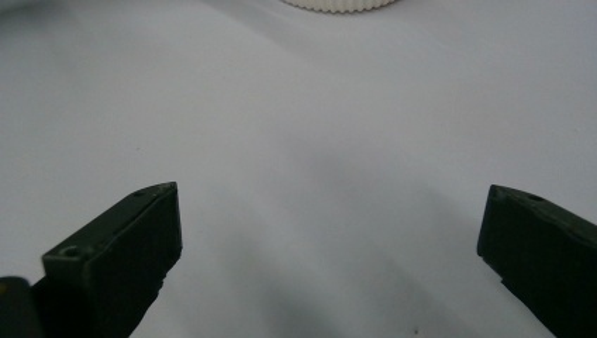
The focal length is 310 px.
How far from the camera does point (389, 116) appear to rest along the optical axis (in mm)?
173

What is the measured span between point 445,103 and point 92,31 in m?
0.304

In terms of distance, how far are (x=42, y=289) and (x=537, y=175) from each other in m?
0.179

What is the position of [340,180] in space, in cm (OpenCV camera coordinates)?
(2.1, 0.6, 15.1)

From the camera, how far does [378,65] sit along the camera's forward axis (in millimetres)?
201

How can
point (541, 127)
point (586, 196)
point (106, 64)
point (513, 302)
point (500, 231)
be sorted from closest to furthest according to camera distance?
1. point (500, 231)
2. point (513, 302)
3. point (586, 196)
4. point (541, 127)
5. point (106, 64)

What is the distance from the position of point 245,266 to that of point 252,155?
2.41 inches

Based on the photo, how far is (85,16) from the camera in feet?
0.977

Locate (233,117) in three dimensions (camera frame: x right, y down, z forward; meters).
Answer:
(-0.040, -0.031, 0.186)

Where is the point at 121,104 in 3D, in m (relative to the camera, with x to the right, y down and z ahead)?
(-0.119, -0.043, 0.206)

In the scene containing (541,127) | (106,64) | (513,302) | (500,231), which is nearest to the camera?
(500,231)

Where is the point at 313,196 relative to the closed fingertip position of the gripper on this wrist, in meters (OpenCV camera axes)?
(-0.002, 0.007, 0.035)

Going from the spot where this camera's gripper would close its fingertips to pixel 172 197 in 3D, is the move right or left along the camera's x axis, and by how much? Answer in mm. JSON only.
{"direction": "left", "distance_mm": 43}

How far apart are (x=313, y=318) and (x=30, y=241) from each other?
143mm

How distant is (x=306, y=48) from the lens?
222mm

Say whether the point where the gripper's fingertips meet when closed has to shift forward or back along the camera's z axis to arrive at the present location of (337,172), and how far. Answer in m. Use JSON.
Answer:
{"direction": "forward", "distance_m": 0.041}

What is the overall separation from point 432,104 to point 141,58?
21.6cm

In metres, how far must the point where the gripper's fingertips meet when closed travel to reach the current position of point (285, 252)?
0.038

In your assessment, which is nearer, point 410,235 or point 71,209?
point 410,235

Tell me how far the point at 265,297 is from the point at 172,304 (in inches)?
1.51

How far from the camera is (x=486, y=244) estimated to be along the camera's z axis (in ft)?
0.280

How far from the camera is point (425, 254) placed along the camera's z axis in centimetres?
12.5

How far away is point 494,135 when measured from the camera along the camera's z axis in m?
0.157

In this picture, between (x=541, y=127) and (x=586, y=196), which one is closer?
(x=586, y=196)

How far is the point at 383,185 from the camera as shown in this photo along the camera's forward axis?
0.480ft

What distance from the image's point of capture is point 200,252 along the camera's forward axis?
5.36 inches
